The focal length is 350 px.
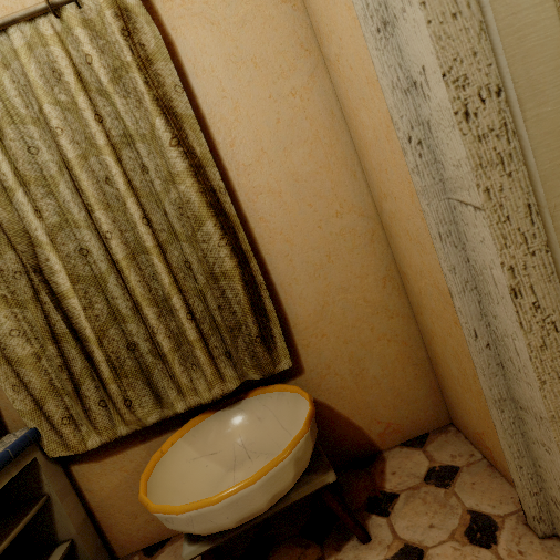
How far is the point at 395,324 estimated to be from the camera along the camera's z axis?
1700 mm

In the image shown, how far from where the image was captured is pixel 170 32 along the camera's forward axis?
1.53 meters

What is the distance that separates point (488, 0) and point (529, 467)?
4.13 feet

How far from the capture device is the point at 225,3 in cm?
152

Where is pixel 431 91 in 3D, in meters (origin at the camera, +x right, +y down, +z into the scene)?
(0.37, -0.46, 0.84)

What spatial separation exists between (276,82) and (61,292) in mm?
1274

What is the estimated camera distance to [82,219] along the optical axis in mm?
1570

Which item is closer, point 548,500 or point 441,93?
point 441,93

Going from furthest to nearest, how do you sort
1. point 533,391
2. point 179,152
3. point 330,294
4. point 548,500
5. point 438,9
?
1. point 330,294
2. point 179,152
3. point 548,500
4. point 533,391
5. point 438,9

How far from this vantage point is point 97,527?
1800mm

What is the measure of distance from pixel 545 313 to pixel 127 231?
4.99 ft

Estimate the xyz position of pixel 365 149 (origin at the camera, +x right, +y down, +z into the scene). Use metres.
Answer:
(0.36, -0.55, 1.47)

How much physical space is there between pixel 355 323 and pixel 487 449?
745 mm

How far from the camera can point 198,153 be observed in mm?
1482

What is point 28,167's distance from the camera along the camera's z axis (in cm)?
147

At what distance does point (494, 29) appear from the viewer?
75 cm

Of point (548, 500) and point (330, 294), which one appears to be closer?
point (548, 500)

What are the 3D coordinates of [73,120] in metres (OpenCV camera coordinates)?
(-0.84, -0.65, 1.49)

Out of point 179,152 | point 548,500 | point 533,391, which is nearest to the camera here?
point 533,391

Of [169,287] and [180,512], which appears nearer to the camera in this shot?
[180,512]

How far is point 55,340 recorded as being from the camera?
5.26 feet

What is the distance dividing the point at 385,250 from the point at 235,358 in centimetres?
86

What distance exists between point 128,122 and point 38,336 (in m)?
1.01
